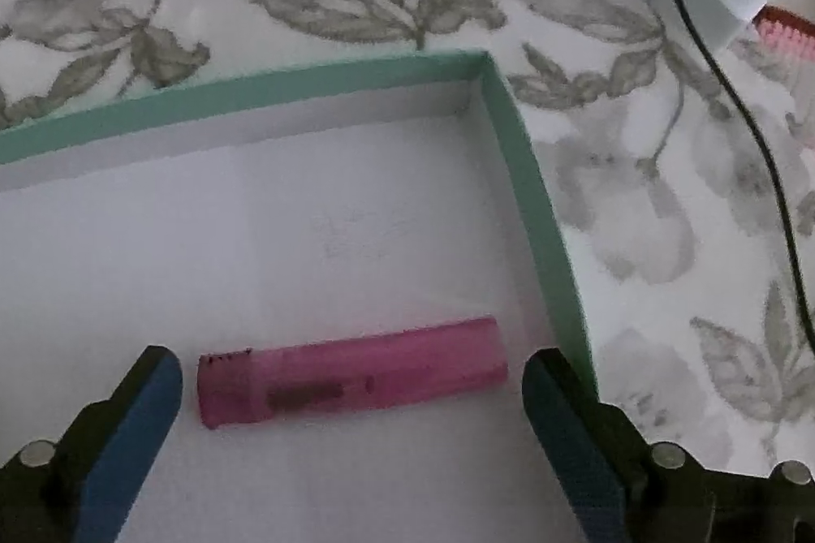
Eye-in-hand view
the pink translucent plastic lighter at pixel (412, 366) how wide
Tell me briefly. Maybe 1.9 centimeters.
